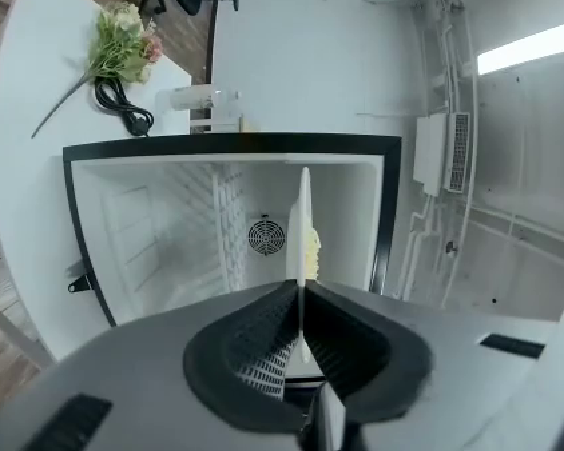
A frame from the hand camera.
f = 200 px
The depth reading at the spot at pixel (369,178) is 0.21 metres.
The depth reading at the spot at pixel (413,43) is 1.67 metres.
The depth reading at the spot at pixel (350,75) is 1.95 metres.
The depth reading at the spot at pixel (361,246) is 0.25 metres.
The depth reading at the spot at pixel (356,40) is 1.75 metres.
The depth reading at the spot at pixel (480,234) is 1.90 metres.
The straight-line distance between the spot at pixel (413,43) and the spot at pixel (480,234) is 2.69 metres.
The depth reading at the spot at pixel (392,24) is 1.60 metres.
